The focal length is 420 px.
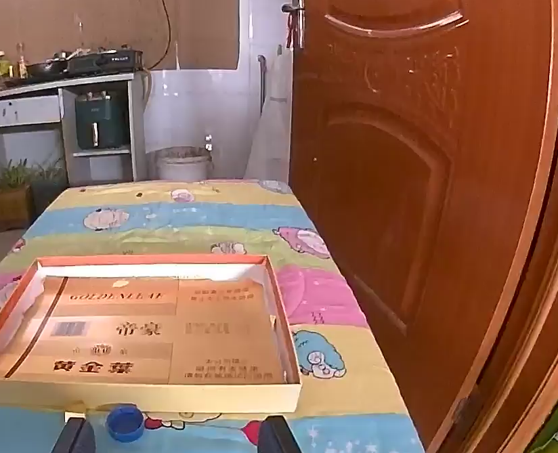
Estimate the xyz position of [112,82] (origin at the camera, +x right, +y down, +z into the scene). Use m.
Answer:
(-0.741, -0.722, 1.791)

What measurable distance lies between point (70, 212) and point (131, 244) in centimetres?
22.4

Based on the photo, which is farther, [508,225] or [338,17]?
[338,17]

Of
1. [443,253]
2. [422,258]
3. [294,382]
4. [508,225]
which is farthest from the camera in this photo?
[422,258]

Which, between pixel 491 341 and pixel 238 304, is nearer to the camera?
pixel 238 304

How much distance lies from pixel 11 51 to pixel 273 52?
4.968ft

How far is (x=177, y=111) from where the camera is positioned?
7.486 feet

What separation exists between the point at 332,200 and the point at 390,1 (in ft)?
1.829

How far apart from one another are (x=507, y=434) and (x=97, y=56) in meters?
1.938

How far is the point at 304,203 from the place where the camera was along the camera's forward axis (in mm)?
1291

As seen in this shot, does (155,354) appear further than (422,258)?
No

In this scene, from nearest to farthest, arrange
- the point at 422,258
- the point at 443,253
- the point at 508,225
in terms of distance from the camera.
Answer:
the point at 508,225 → the point at 443,253 → the point at 422,258

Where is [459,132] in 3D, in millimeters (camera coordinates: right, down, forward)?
(325, -178, 682)

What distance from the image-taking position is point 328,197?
1156 millimetres

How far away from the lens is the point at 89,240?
607 mm

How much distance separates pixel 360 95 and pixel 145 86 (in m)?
1.624

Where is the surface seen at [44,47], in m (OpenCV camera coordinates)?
(-1.240, -1.118, 1.967)

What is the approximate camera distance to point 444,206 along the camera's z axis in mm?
743

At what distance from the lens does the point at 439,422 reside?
0.744m

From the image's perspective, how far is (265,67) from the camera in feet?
7.549

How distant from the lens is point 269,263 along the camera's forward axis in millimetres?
510

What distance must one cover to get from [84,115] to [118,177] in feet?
1.253

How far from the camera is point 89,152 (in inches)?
74.73
